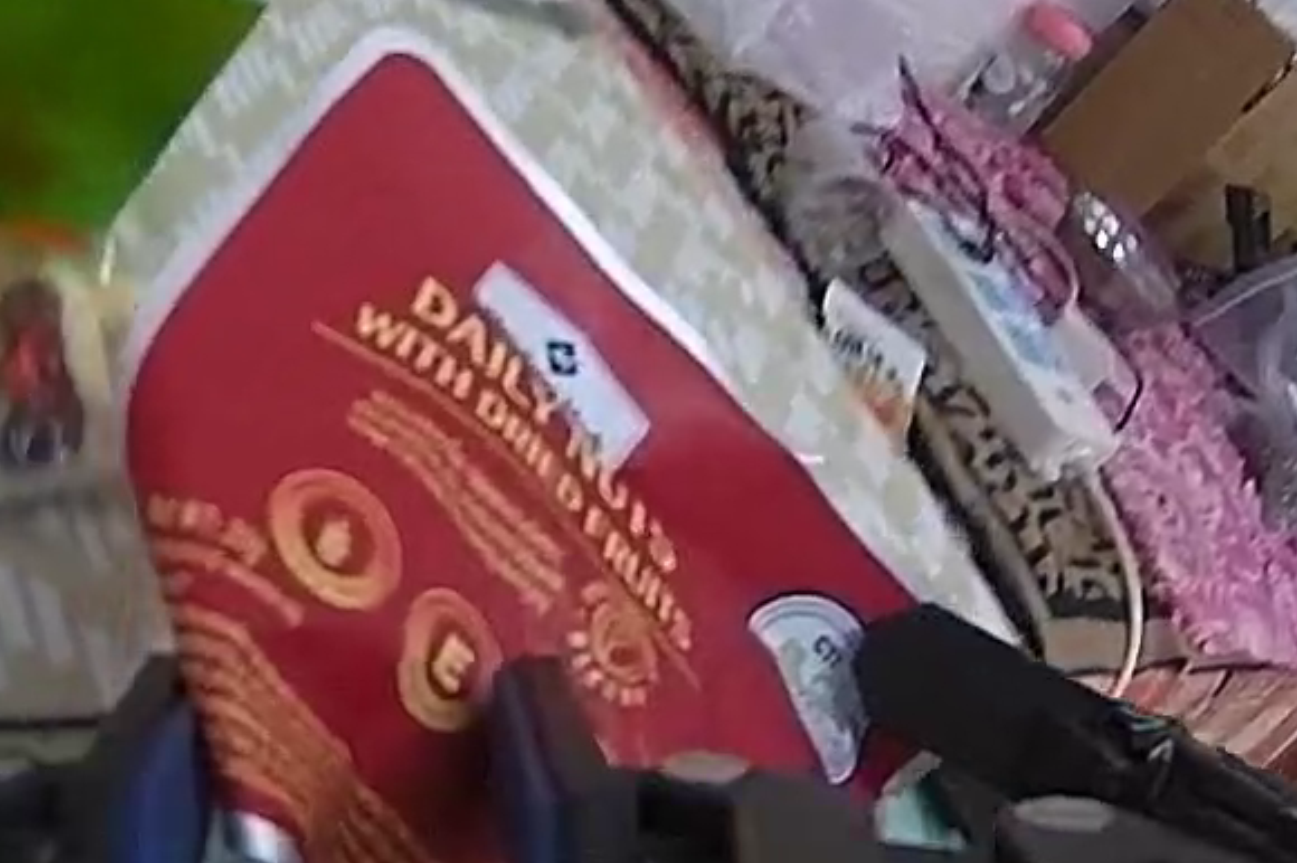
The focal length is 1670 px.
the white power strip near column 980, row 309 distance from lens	91 centimeters
